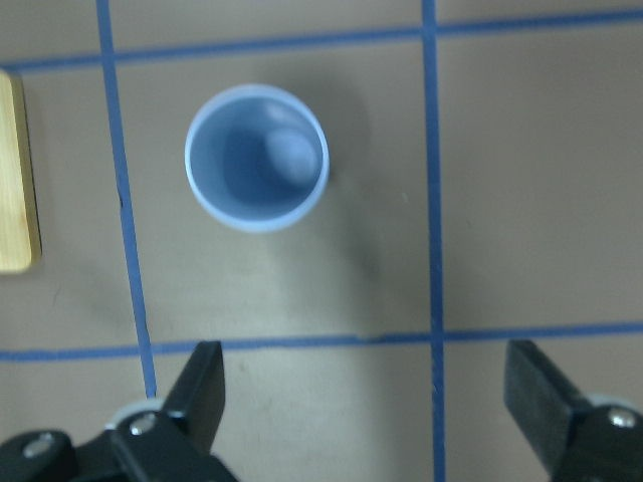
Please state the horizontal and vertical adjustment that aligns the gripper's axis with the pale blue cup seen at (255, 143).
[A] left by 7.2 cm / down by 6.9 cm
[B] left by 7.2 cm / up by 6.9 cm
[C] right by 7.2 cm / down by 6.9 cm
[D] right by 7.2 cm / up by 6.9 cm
B
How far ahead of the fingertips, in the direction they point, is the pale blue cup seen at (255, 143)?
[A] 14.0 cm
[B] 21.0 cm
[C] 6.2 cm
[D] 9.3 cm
B
